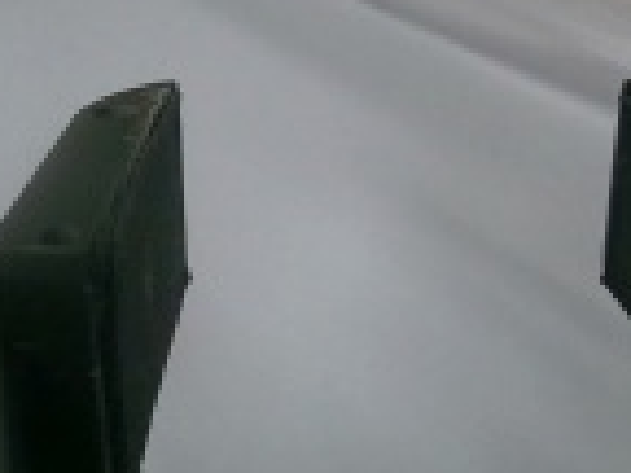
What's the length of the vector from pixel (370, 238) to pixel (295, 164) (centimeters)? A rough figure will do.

around 2 cm

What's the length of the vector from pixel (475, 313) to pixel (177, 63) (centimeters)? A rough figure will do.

around 7 cm

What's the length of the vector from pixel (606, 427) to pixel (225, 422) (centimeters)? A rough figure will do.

around 6 cm

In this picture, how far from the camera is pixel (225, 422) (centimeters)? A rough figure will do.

around 15 cm

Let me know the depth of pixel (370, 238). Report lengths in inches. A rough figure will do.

around 6 in

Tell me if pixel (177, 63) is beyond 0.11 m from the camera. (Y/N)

Y

